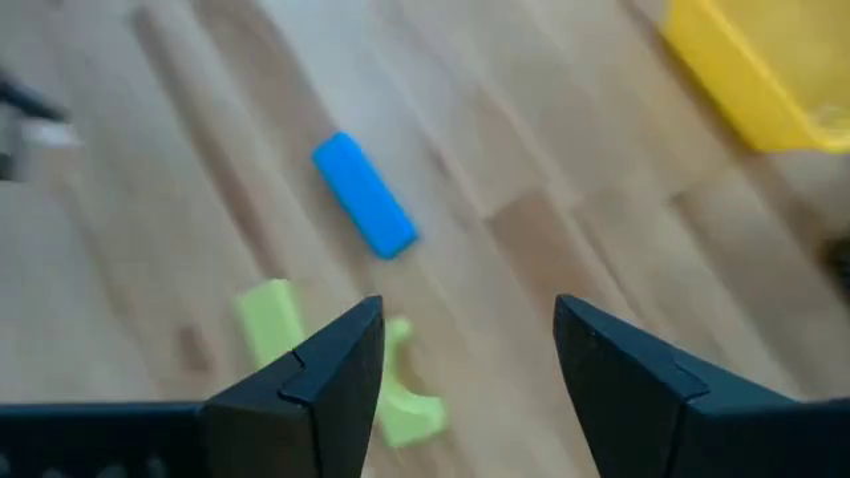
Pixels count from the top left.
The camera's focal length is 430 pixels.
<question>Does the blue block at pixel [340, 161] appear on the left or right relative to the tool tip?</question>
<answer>Left</answer>
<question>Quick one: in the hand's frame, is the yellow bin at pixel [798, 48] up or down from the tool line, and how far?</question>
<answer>Up by 72 mm</answer>
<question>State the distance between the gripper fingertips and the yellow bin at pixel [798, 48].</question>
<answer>260 mm</answer>
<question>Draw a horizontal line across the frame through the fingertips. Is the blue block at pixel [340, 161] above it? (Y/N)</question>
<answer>Y</answer>
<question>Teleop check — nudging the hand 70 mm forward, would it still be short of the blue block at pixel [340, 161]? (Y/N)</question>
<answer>Y</answer>
